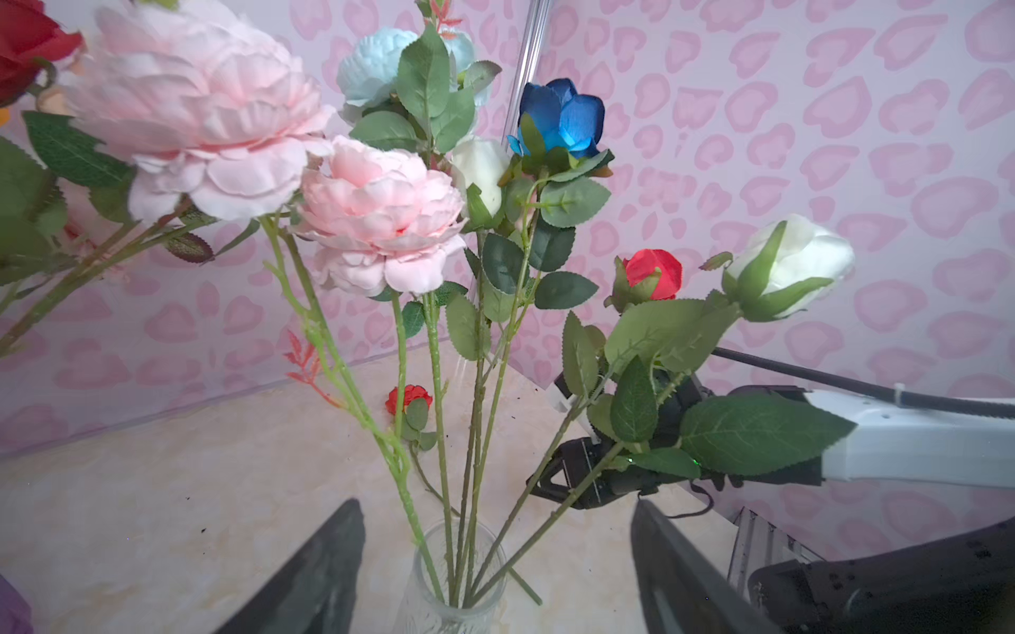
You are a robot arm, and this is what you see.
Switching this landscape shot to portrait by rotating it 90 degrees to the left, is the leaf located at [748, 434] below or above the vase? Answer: above
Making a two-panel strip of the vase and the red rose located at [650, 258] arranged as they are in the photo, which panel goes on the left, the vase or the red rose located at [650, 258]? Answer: the vase
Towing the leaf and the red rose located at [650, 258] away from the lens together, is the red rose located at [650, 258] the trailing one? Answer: no
